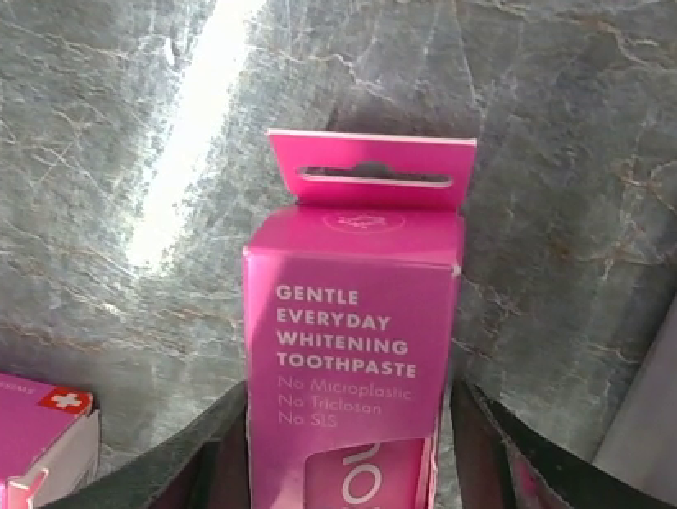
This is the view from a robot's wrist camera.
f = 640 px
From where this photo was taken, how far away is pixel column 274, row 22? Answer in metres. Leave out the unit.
0.129
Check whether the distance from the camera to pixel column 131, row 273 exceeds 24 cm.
no
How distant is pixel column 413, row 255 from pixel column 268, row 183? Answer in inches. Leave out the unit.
1.8
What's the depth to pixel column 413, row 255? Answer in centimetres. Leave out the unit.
10.8
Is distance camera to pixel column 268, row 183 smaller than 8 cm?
no
